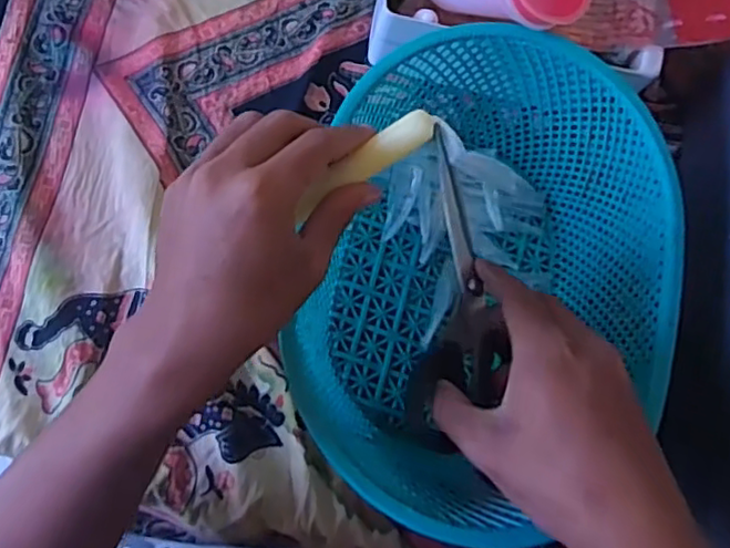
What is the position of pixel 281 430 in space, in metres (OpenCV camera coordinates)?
(-0.058, 0.101, 0.475)

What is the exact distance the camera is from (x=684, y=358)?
0.567m

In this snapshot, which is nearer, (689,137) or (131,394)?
(131,394)

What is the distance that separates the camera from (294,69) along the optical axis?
52.9cm

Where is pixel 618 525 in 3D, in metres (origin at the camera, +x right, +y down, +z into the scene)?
(0.105, 0.105, 0.337)

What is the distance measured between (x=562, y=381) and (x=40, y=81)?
411mm

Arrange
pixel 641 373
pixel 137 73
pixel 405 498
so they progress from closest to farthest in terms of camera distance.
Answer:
pixel 405 498
pixel 641 373
pixel 137 73

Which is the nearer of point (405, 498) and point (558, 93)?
point (405, 498)

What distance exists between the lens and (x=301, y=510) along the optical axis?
18.32 inches

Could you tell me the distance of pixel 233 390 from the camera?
1.551 feet

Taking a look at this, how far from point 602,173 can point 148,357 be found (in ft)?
1.086

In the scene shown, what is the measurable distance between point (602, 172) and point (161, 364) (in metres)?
0.328

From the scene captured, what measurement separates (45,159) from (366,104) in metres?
0.238

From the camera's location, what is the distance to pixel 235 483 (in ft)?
1.503

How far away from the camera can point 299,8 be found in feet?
1.786

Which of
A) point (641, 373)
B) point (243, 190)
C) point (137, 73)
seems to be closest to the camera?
point (243, 190)

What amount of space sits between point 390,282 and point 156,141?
199 millimetres

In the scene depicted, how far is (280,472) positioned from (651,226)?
28.6cm

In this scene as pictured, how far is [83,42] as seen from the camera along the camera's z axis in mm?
499

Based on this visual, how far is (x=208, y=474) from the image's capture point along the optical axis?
460mm

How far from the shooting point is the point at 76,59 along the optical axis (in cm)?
49.4

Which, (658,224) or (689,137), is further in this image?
(689,137)

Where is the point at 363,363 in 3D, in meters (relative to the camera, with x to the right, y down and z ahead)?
(-0.004, 0.059, 0.493)
